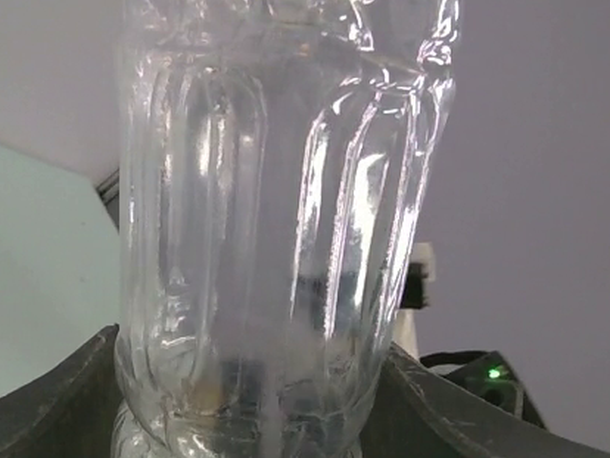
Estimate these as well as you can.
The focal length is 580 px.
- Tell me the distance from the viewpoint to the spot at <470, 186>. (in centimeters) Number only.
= 84.6
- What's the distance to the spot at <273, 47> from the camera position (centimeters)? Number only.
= 10.2
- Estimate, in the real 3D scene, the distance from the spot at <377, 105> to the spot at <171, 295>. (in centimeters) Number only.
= 5.4
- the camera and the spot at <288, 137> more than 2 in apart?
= Yes.
